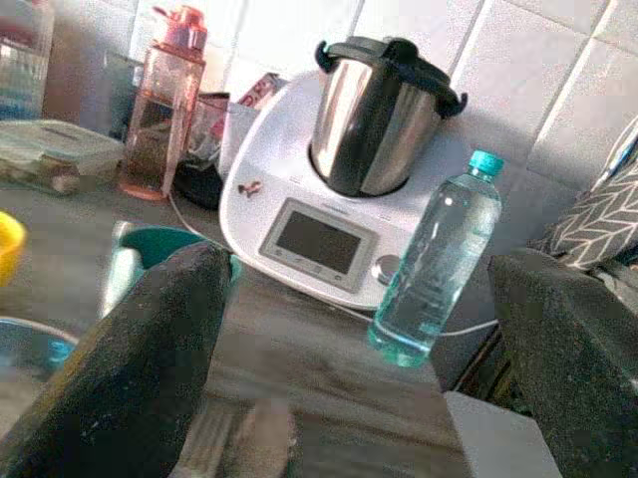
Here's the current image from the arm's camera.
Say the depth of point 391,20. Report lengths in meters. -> 0.681 m
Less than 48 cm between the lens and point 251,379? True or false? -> true
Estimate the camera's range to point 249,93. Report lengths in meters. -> 0.680 m
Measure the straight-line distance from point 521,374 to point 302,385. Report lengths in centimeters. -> 26.5 cm
